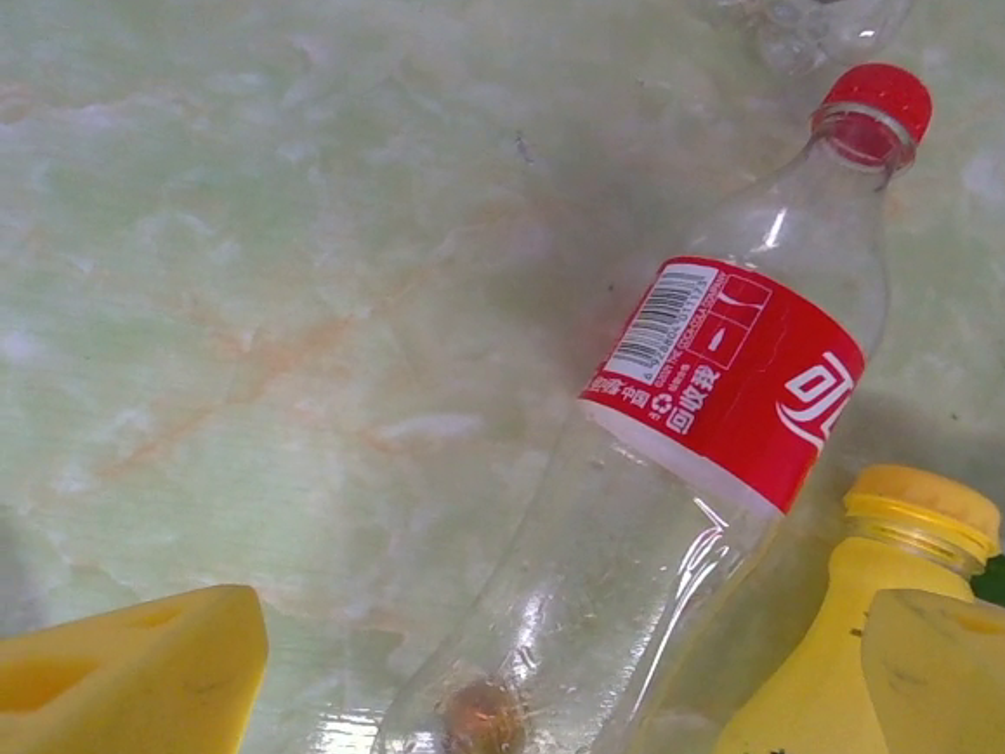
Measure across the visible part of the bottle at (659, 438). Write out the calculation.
Real span ≈ 5.6 cm
Edge pixels: (584, 392), (781, 513)
Apparent span = √((781 − 584)² + (513 − 392)²) = 231 px
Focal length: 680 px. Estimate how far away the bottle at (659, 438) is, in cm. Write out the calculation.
Distance = focal length × real span ÷ apparent span = 680 × 5.6 ÷ 231 = 16.5 cm
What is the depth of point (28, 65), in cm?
17.6
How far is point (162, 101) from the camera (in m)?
0.184
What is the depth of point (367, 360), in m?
0.196
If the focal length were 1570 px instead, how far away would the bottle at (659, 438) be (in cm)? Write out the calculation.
Distance = focal length × real span ÷ apparent span = 1570 × 5.6 ÷ 231 = 38.1 cm
